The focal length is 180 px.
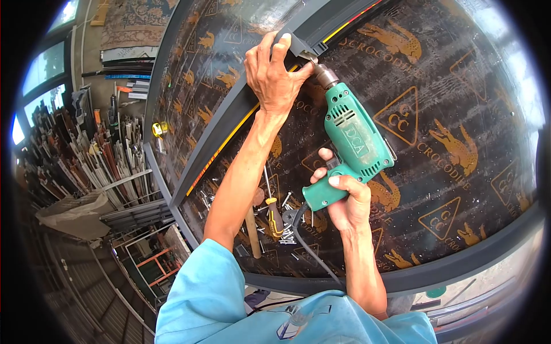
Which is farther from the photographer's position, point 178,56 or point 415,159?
point 178,56

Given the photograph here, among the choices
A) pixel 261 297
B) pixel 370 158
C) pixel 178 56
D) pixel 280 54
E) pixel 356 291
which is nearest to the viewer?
pixel 280 54

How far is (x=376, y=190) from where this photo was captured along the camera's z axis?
27.7 cm

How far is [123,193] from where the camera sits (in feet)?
6.297

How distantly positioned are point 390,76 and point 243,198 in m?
0.316

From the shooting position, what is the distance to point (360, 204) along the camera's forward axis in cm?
23.2

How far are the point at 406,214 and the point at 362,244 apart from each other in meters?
0.099

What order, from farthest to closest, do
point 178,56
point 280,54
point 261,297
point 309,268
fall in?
point 261,297
point 178,56
point 309,268
point 280,54

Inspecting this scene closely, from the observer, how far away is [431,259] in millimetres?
225

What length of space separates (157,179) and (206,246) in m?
1.099

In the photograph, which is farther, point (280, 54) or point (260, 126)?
point (260, 126)

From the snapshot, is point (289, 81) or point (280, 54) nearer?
point (280, 54)

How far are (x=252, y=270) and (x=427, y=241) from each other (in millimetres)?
669

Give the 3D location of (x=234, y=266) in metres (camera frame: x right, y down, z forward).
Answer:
(-0.073, 0.153, 0.238)

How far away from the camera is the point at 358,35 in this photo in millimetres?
205

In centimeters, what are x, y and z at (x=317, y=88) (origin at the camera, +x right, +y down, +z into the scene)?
(6.4, -14.6, 28.8)

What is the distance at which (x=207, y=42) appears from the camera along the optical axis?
1.343 feet

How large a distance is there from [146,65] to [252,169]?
198.0 cm

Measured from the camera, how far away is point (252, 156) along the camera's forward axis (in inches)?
11.24

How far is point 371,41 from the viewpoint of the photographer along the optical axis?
7.82 inches

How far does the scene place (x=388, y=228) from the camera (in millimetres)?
278

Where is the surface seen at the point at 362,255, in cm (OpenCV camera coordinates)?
(13.8, 14.6, 25.0)

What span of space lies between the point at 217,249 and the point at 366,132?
27.2 cm
